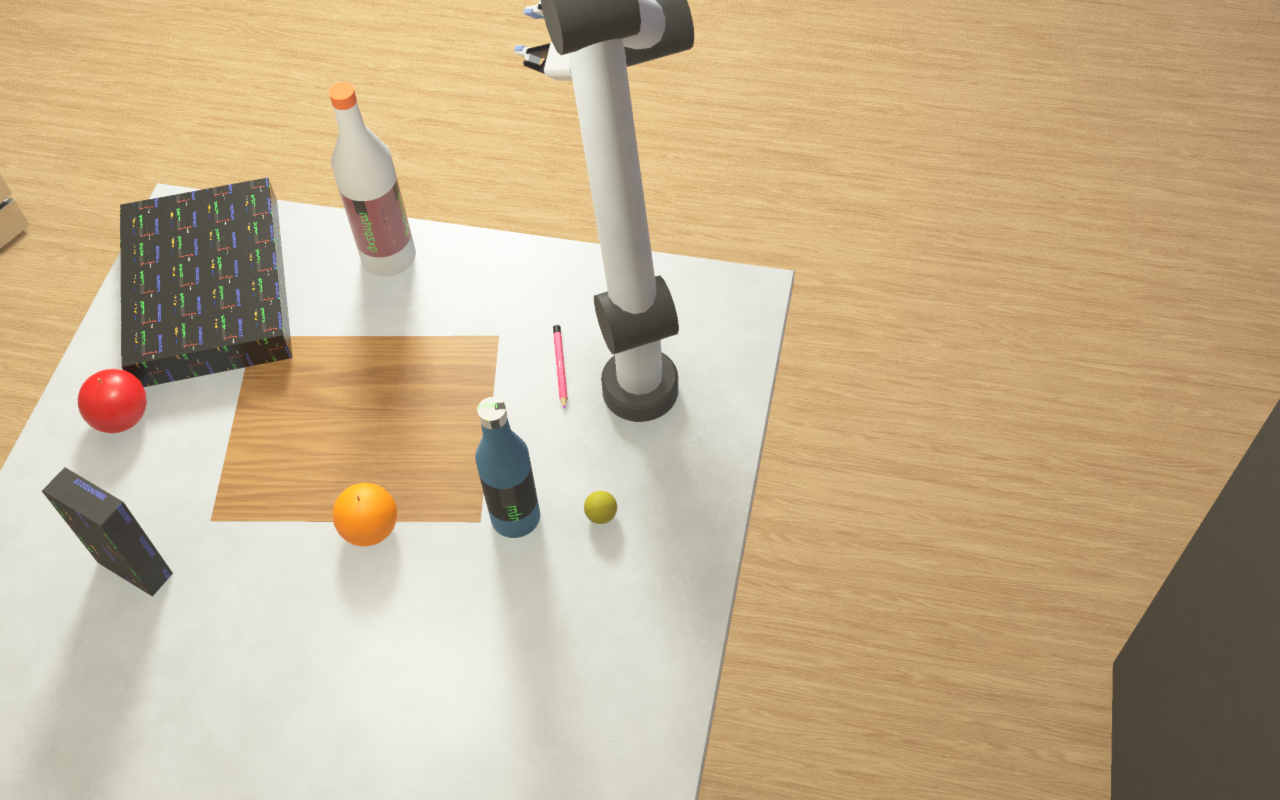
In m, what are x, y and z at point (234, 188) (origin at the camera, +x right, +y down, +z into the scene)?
(-0.561, -0.292, 1.880)

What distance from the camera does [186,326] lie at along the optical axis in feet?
5.729

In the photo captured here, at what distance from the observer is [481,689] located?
4.947ft

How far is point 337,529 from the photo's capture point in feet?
5.183

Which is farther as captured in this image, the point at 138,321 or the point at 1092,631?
the point at 1092,631

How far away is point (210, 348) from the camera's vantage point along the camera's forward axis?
1.725 metres

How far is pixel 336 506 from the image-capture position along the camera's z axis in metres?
1.579

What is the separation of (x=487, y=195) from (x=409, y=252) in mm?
985

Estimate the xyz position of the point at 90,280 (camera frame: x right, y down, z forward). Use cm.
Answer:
(-109.4, -23.8, 270.7)

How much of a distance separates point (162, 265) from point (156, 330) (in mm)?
109

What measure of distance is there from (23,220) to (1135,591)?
7.330 ft

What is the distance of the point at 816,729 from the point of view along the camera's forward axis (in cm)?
213.7

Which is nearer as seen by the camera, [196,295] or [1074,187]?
[196,295]

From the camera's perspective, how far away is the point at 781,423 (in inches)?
96.92

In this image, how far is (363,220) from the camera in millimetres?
1755

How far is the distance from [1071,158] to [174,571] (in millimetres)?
2000

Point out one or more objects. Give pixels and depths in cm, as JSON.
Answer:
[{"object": "box", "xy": [202, 283], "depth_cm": 178.6}, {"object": "pencil", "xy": [560, 365], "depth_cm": 174.1}]
